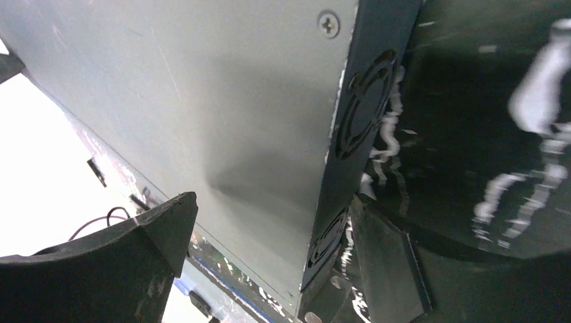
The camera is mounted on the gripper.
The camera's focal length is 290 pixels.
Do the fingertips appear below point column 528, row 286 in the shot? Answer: No
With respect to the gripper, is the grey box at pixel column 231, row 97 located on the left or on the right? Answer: Left
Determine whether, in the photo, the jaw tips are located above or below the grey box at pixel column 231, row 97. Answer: Below
